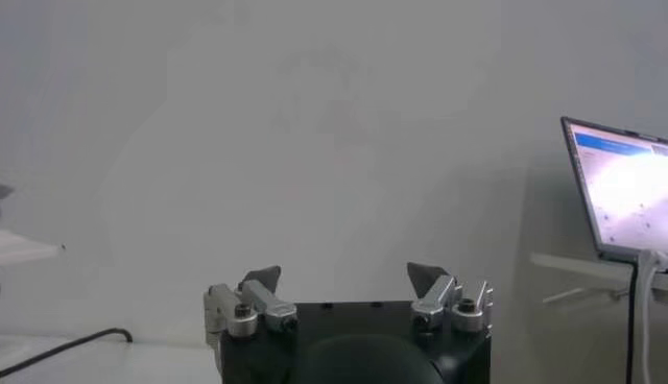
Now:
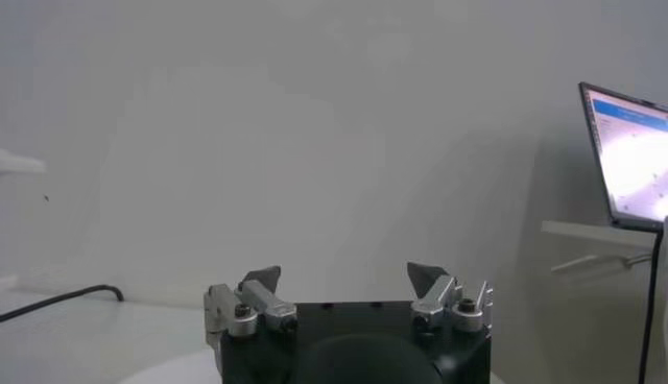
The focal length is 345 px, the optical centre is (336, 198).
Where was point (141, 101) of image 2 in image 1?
[148, 157]
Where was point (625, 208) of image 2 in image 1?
[611, 239]
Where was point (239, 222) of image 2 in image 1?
[239, 264]
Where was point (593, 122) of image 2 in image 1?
[576, 156]
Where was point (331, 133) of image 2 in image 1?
[324, 176]
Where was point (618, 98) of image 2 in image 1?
[600, 131]
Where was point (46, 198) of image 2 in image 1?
[63, 248]
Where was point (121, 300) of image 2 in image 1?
[130, 341]
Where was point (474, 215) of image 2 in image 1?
[467, 248]
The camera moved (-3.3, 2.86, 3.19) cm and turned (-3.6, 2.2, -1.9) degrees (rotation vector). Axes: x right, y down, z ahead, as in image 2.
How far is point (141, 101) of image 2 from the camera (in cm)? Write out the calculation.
Same point in image 1: (148, 157)
Lens distortion: small
With the camera's turn undone = (148, 157) rotated by (3.6, -2.2, 1.9) degrees = (130, 127)
Shift in y = 127 − 101 = 26 px
Pixels from centre = 127 − 198 = -71 px
Depth = (focal length × move down − pixels from centre × move ahead) / shift = (345 × 2.86 − (-71) × 3.19) / 26 = (986.7 − (-226.49)) / 26 = 1213.19 / 26 = 46.7 cm
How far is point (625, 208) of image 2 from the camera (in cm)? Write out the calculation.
Same point in image 1: (611, 239)
Lens distortion: small
With the camera's turn undone = (611, 239) rotated by (3.6, -2.2, 1.9) degrees = (587, 225)
Shift in x = 587 − 625 = -38 px
Pixels from centre = 587 − 336 = 251 px
Depth = (focal length × move right − pixels from centre × move ahead) / shift = (345 × (-3.3) − 251 × 3.19) / (-38) = (-1138.5 − 800.69) / (-38) = -1939.19 / (-38) = 51.0 cm
